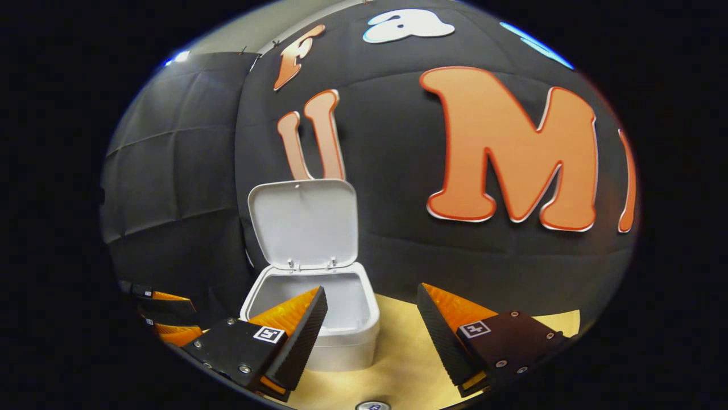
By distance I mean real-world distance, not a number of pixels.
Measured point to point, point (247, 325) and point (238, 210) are 93.1cm apart.
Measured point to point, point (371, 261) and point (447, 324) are 47.0cm apart.
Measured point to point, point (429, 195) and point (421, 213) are 5.3cm apart.
